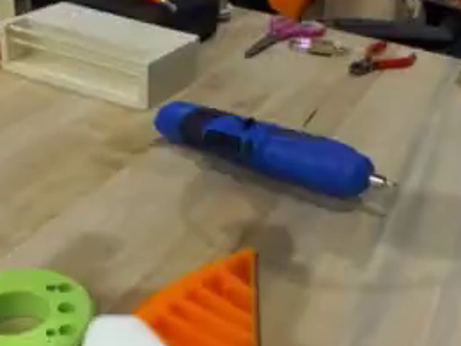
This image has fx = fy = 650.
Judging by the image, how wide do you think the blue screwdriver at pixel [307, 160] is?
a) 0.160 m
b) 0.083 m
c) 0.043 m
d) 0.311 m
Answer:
c
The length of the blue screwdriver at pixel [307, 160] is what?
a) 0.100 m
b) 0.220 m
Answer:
b
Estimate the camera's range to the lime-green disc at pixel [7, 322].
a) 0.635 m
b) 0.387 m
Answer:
b
